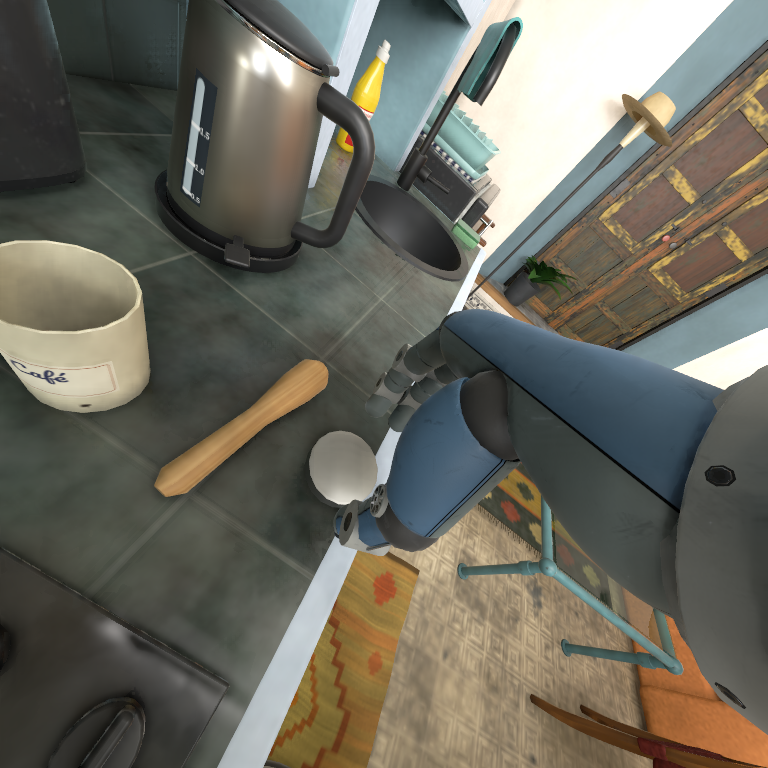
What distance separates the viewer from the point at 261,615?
21.1cm

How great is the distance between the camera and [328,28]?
394 mm

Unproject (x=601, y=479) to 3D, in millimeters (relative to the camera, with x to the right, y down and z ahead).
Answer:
(52, 23, 68)

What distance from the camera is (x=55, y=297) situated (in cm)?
20.0

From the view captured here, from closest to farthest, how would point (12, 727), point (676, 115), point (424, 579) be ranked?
1. point (12, 727)
2. point (424, 579)
3. point (676, 115)

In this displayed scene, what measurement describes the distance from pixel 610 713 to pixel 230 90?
7.477 ft

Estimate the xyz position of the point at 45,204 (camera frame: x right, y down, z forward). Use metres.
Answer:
(-0.336, -0.178, 0.281)

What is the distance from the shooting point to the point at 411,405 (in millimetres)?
297

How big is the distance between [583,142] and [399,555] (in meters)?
2.546

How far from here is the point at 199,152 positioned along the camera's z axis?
0.933 ft

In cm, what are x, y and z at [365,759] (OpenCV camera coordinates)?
(-5.0, 101.5, 76.5)

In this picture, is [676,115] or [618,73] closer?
[618,73]

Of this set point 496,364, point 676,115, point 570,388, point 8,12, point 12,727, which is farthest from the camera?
point 676,115

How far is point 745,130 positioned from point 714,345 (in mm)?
1343

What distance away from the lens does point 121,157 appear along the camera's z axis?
36.1 cm

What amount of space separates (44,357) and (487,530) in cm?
161.4

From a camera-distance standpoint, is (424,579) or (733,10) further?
(733,10)

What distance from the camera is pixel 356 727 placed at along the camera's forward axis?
78.9cm

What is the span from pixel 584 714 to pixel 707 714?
1.644 feet

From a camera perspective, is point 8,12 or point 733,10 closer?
point 8,12

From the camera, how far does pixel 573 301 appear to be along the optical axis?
2.538 m

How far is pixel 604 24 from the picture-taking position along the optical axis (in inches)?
58.09

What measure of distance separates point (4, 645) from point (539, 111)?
2.674 meters
